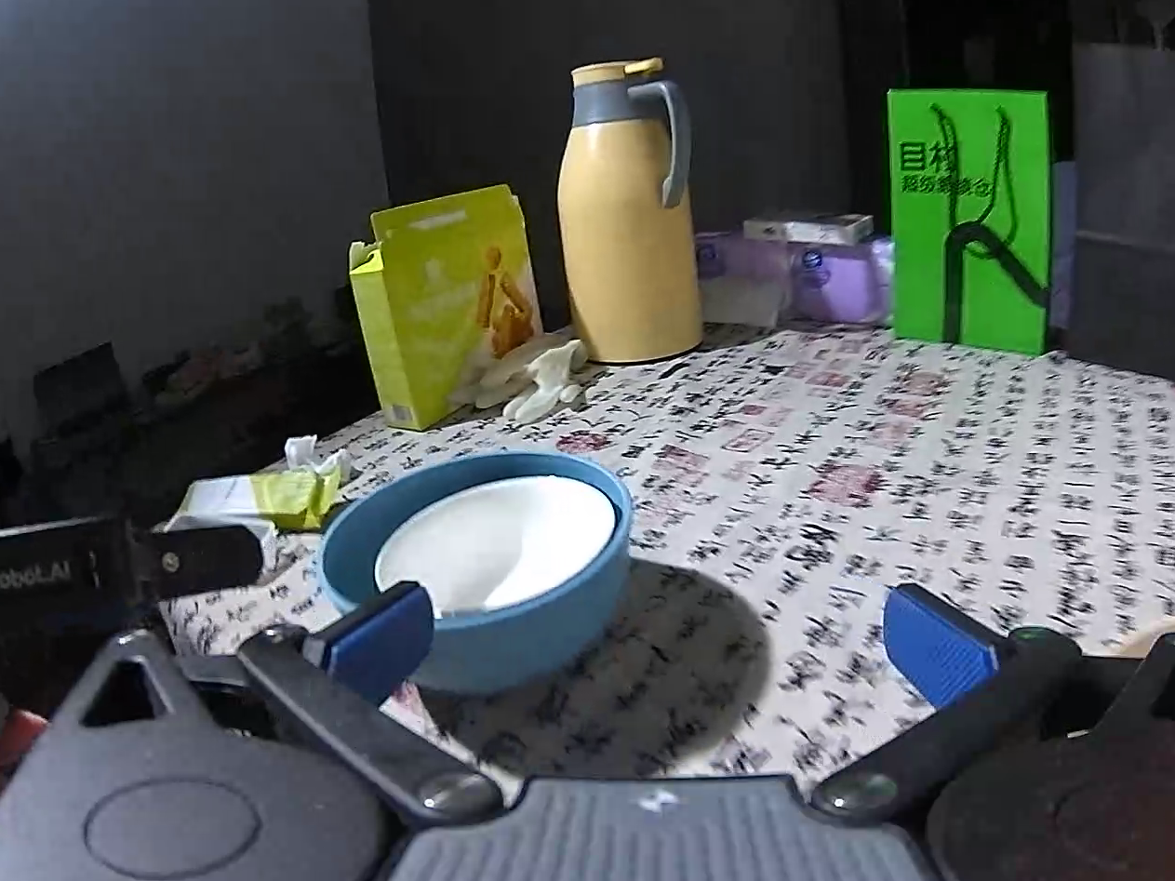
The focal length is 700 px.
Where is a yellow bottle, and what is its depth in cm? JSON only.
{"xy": [624, 171], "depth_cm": 65.7}
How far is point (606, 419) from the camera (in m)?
0.601
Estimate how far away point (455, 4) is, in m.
2.747
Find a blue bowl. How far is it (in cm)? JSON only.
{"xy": [496, 649], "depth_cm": 25.8}
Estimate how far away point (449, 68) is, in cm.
281.5
